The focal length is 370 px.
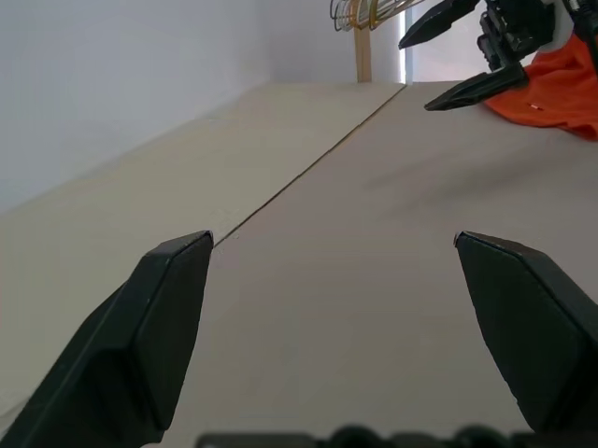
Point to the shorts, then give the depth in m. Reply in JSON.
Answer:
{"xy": [551, 85], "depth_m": 0.609}

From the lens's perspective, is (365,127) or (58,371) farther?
(365,127)

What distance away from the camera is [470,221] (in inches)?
13.86

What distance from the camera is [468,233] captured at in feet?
0.331

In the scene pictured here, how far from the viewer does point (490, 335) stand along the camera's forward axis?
87 mm

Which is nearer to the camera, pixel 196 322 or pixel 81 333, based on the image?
pixel 81 333

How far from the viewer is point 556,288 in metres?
0.068

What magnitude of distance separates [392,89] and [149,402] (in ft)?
2.726

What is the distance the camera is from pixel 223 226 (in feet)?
1.391

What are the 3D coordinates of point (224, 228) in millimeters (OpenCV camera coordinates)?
(-85, 2, 421)

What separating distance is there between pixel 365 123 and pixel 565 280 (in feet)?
2.071

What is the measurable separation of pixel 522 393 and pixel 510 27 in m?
0.331

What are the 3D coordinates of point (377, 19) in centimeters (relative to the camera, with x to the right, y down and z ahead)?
(15.5, -41.2, 72.4)

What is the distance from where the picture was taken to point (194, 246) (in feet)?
0.288

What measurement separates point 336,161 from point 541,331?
49.2cm

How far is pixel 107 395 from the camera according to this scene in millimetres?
60

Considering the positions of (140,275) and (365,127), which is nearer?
(140,275)

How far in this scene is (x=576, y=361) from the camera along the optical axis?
61 mm
